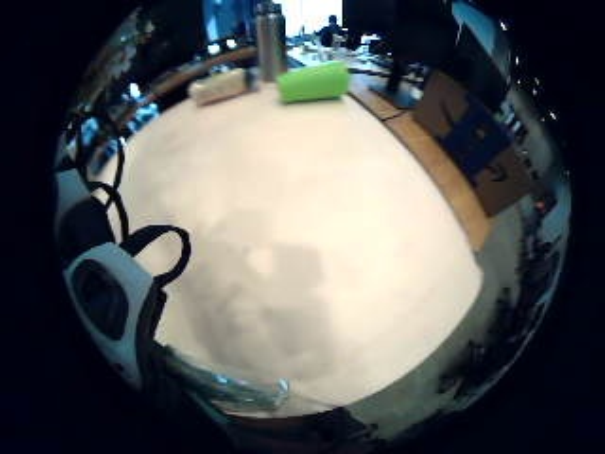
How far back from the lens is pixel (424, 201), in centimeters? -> 20.1 cm
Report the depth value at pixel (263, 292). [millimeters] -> 138 mm
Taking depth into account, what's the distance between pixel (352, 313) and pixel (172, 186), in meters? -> 0.308 m
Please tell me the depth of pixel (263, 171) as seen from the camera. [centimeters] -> 21.0 cm
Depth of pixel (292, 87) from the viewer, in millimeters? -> 260 mm
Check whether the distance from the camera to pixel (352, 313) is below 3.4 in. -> no
